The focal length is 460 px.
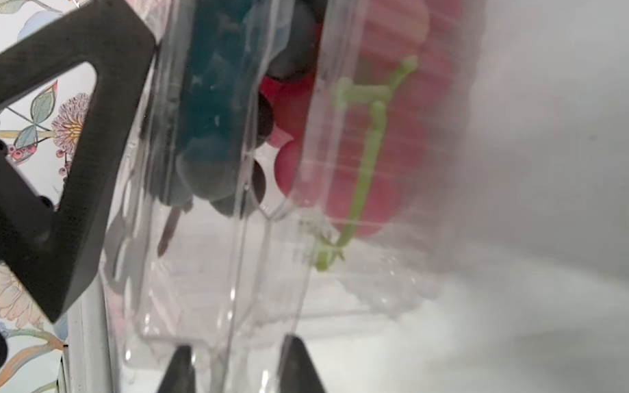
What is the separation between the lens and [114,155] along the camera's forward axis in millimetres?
97

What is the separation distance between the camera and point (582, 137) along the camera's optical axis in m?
0.104

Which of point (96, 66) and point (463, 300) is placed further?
point (463, 300)

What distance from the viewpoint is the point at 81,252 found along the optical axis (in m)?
0.105

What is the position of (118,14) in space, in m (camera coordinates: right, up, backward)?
(-0.040, 0.035, -0.085)

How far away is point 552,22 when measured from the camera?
10.8 centimetres

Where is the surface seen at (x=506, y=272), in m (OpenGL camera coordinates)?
(0.042, -0.015, -0.118)

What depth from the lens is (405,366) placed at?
0.141 meters

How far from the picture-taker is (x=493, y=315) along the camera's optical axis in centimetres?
12.1

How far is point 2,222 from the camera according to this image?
10.6 centimetres

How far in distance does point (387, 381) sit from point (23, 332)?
61.9 cm

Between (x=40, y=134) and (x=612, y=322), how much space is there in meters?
0.634

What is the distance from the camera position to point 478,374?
0.123 m

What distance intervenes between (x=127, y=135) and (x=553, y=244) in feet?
0.306

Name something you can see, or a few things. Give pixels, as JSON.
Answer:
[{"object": "filled container", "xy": [252, 120]}]

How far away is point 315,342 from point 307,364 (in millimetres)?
82
